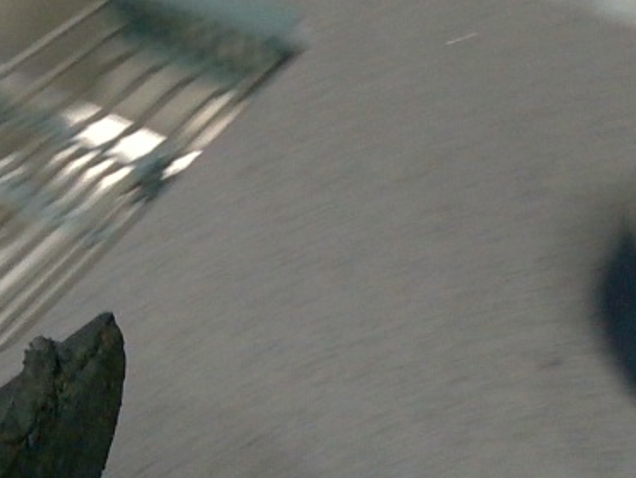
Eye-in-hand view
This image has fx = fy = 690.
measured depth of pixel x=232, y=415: 35.5 cm
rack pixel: x=2, y=170
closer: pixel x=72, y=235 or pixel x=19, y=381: pixel x=19, y=381
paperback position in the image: no paperback in this image
